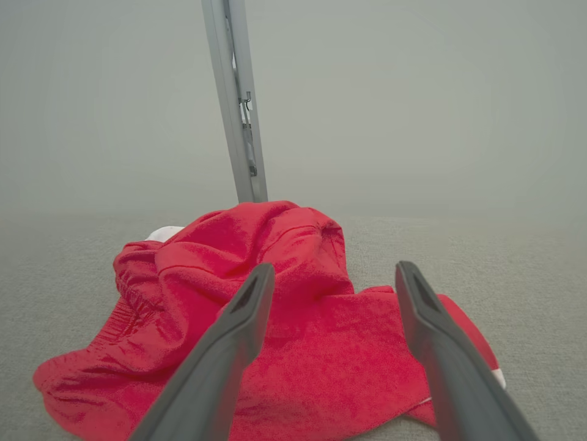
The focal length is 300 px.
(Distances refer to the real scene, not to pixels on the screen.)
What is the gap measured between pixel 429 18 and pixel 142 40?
534 mm

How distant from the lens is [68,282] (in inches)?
12.12

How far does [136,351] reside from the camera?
186 mm

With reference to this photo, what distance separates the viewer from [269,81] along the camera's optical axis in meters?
0.609

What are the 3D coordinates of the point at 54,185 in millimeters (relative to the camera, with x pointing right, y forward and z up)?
(-599, 813, 87)

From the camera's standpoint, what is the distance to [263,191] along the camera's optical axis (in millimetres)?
734

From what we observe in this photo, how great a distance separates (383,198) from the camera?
0.670 m

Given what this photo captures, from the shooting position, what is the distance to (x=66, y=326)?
25.5cm

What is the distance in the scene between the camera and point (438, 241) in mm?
348

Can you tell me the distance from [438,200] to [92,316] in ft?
2.057

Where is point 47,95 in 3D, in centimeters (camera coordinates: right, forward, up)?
(-52.8, 69.2, 26.8)

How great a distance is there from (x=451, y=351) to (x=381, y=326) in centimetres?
13.2

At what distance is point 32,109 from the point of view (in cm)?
71.5

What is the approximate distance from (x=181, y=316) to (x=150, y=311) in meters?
0.042

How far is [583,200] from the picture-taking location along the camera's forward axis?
564 millimetres

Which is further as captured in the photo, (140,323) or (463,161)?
(463,161)

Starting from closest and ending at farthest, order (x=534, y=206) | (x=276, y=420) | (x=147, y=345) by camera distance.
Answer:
(x=276, y=420) < (x=147, y=345) < (x=534, y=206)

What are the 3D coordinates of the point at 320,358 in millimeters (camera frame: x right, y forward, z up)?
(16, 182, -83)

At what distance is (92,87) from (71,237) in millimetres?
421

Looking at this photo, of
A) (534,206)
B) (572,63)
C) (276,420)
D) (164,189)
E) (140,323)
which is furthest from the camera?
(164,189)

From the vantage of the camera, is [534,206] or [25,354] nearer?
[25,354]

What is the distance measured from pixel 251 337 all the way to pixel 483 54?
0.631 metres
